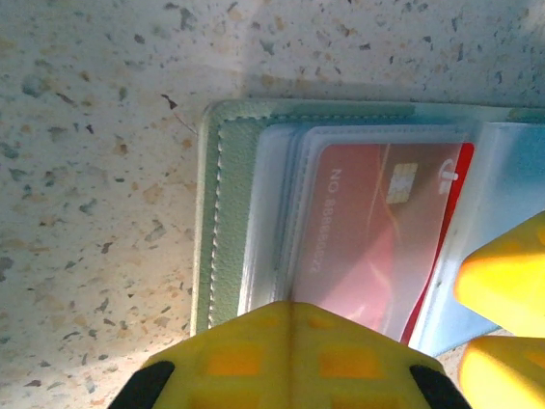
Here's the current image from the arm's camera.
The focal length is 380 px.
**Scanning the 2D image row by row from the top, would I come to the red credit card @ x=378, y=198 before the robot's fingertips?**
yes

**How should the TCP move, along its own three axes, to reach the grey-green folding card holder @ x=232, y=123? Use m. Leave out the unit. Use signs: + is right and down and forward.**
[-0.012, -0.049, 0.008]

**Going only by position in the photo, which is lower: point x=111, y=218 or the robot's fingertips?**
the robot's fingertips

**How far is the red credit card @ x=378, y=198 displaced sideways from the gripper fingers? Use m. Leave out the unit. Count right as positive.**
0.022

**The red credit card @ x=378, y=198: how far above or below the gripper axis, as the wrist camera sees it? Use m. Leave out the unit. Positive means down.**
-0.026

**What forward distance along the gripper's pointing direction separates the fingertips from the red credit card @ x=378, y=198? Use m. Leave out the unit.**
0.018

